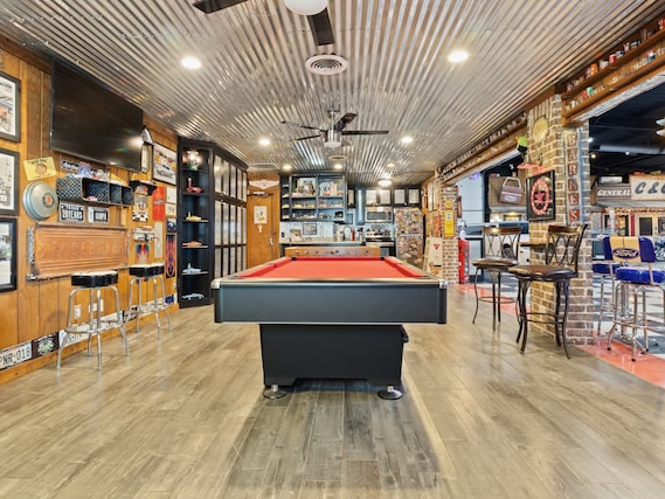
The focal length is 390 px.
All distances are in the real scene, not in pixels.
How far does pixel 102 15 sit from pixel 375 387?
3543 mm

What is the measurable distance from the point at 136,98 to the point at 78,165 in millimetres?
1151

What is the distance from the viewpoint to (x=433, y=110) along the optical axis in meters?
5.30

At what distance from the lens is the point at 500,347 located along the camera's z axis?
415cm

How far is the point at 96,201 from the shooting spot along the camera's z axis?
4.23 m

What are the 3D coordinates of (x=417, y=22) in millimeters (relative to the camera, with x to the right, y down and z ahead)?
(692, -1838, 3132)

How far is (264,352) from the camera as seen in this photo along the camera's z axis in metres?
2.83

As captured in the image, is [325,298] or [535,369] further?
[535,369]

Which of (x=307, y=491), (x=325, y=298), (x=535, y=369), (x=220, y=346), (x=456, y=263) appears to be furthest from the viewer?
(x=456, y=263)

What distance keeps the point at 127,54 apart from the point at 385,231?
30.8 feet

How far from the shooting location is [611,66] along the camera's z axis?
346cm

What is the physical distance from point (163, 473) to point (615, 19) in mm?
4371

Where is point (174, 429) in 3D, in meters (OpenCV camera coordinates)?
(-0.96, 1.10, 2.36)

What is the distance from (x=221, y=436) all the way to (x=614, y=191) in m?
14.8

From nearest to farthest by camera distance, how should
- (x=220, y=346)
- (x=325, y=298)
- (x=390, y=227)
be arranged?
(x=325, y=298) < (x=220, y=346) < (x=390, y=227)

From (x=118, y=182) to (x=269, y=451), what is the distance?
389cm

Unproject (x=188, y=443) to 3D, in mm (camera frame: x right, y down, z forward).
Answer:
(-816, 1102, 2188)

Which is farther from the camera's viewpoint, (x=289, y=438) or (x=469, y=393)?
(x=469, y=393)

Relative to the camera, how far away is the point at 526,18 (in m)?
3.00

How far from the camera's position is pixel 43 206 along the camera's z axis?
11.9 ft

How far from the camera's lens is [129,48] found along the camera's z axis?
11.3 feet

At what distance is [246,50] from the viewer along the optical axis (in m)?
3.55

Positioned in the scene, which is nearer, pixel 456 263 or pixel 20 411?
pixel 20 411
